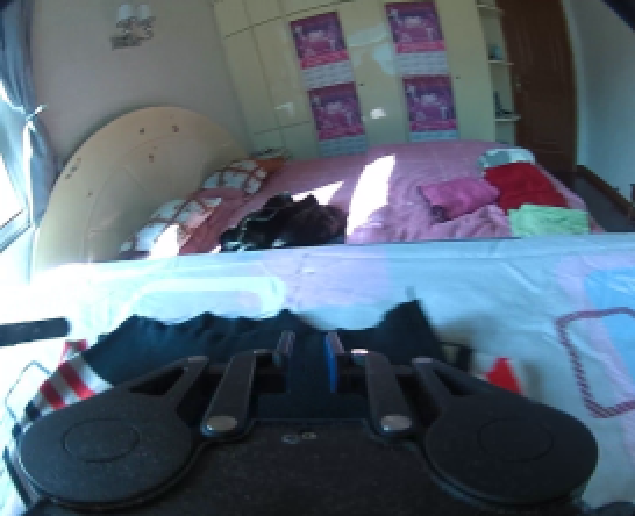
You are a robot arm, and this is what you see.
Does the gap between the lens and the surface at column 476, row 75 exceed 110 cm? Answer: Yes.
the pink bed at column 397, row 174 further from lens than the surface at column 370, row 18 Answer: No.
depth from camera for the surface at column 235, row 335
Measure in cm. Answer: The surface at column 235, row 335 sits about 26 cm away.
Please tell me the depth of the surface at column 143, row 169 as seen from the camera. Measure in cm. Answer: Approximately 130 cm.
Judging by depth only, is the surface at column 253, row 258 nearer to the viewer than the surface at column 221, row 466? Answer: No.
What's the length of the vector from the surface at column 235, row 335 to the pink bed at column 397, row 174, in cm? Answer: Estimated: 113 cm.
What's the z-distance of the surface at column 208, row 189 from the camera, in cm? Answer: 168 cm or so.
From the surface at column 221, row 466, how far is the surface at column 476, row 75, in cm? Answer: Roughly 253 cm.
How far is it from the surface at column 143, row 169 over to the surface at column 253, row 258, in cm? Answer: It comes to 131 cm.
